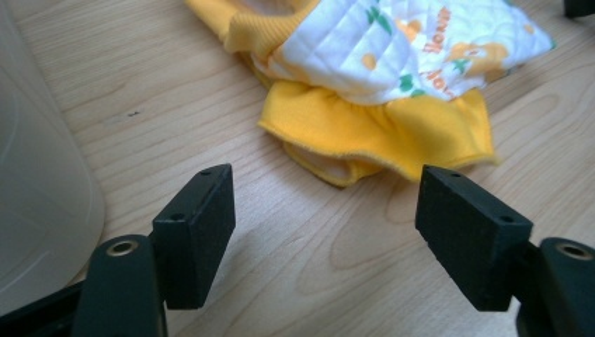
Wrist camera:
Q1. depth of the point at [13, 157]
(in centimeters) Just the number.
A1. 6.8

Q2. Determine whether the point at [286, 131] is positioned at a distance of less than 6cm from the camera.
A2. No

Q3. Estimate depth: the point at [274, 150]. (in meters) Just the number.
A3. 0.136

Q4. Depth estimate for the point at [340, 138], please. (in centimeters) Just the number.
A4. 12.2

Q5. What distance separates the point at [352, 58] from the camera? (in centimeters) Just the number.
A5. 11.4

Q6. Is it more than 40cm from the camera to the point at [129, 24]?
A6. No

